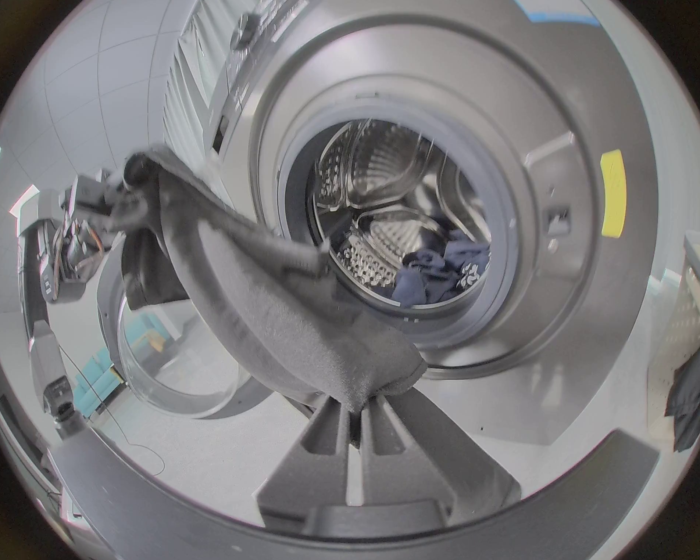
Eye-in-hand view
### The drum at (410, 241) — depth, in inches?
20.5 in.

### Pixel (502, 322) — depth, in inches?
6.4 in.

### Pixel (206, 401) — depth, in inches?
12.1 in.

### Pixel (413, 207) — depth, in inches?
17.5 in.

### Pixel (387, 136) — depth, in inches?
15.3 in.

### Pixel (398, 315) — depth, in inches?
13.2 in.

